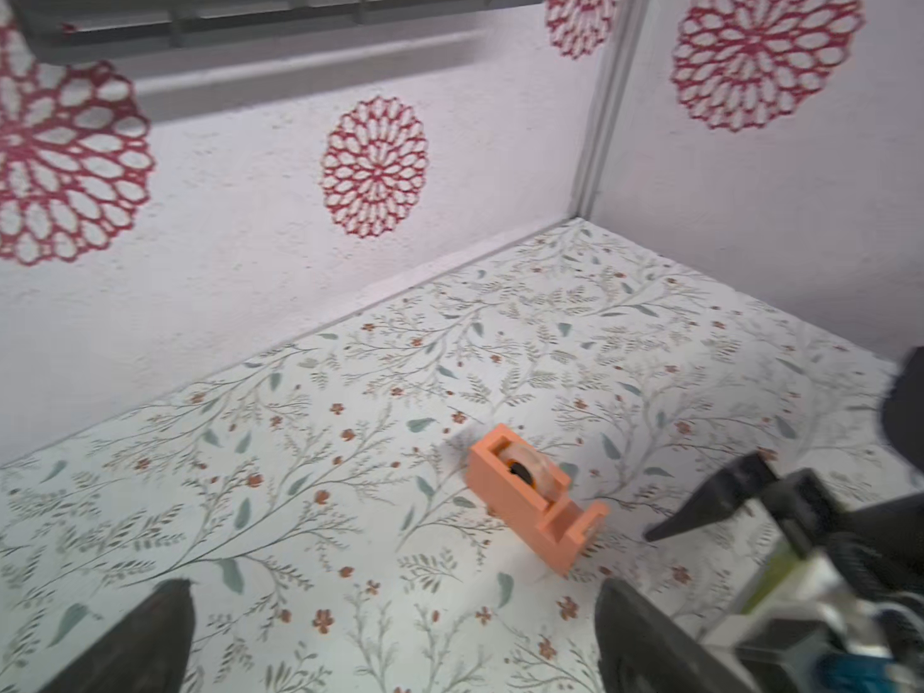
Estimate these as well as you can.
Can you tell whether the orange block-shaped tape dispenser at (x=528, y=498) is broader than 17 centimeters? Reply YES or NO.
NO
From the camera, how far is the orange block-shaped tape dispenser at (x=528, y=498)?
34.7 centimeters
